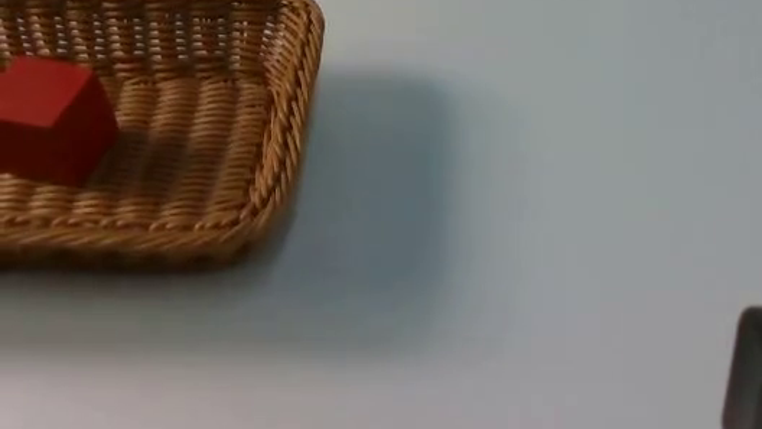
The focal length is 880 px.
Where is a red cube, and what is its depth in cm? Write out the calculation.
Location: (59, 127)
Endpoints: (59, 61), (59, 182)
Size in pixels = 182 − 61 = 121 px
Physical size ≈ 6.9 cm
Depth = focal length × physical size ÷ size in pixels = 880 × 6.9 ÷ 121 = 50.2 cm
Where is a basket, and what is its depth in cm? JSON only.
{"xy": [207, 65], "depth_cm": 56.9}
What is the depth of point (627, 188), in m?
0.52
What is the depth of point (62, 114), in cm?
48.6
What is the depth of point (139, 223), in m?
0.46
